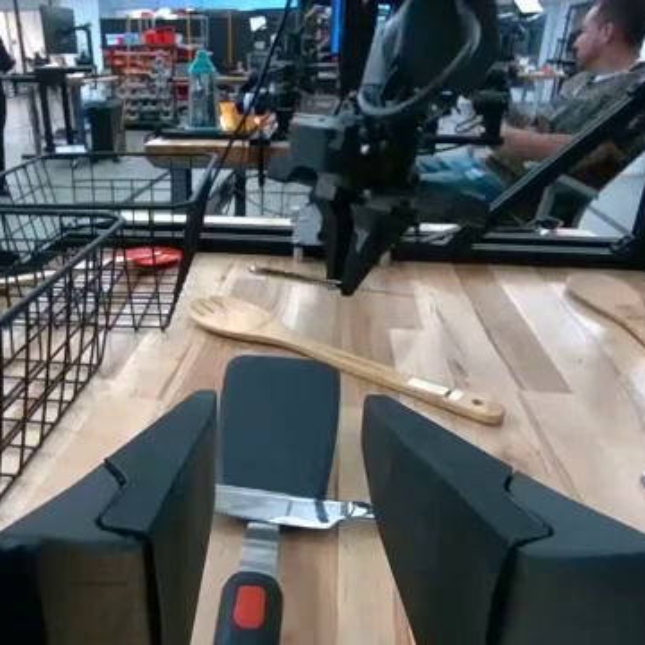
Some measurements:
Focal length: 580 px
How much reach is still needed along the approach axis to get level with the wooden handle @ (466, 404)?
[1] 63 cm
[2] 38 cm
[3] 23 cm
[3]
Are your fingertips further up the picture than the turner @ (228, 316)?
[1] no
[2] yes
[1]
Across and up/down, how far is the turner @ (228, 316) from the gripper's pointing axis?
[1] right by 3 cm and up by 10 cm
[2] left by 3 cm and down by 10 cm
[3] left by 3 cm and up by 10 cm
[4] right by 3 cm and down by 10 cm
[2]
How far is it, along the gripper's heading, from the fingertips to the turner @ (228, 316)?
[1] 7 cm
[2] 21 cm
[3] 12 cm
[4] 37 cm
[4]
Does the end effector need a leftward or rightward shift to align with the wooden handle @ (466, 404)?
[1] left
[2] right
[2]
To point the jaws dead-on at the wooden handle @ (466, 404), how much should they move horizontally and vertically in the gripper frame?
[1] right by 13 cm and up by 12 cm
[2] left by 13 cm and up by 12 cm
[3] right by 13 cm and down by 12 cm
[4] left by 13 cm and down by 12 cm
[3]
